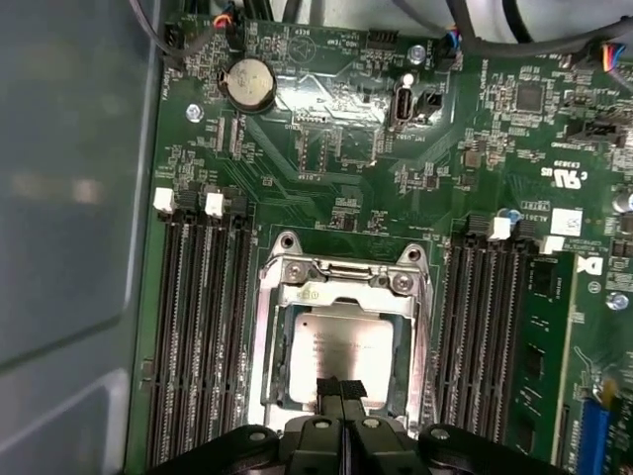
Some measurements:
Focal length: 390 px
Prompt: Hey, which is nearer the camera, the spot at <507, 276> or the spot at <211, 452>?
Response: the spot at <211, 452>

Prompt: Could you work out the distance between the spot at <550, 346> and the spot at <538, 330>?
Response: 0.4 inches

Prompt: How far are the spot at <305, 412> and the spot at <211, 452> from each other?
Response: 3.1 inches

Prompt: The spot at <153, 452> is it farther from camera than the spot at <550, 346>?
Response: yes

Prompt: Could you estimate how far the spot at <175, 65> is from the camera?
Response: 6.7 inches

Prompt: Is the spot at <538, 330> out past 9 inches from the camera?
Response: no

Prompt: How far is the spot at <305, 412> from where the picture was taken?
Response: 6.5 inches

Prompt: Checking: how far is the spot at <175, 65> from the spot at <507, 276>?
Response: 6.8 inches

